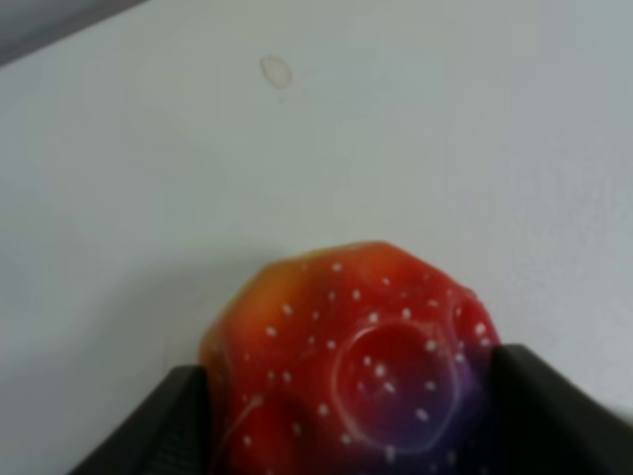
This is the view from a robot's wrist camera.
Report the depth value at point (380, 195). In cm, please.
16.3
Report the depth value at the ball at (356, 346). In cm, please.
10.0
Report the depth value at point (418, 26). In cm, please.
17.6
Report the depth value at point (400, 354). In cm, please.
10.1
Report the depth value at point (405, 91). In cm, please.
17.1
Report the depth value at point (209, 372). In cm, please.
11.4
